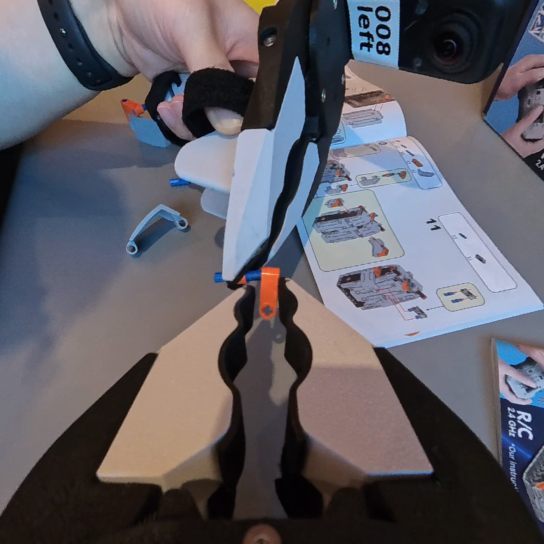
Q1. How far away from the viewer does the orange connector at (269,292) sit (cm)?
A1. The orange connector at (269,292) is at a depth of 14.6 cm.

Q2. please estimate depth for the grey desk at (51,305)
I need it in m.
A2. The grey desk at (51,305) lies at roughly 0.216 m from the camera.

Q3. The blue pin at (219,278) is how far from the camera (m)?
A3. Looking through the camera, the blue pin at (219,278) is about 0.157 m away.

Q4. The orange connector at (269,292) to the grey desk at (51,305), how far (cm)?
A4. The real-world distance between the orange connector at (269,292) and the grey desk at (51,305) is approximately 16.1 cm.

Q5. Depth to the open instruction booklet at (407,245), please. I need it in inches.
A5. The z-distance from the camera to the open instruction booklet at (407,245) is 9.3 in.

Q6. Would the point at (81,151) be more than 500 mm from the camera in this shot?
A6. nope

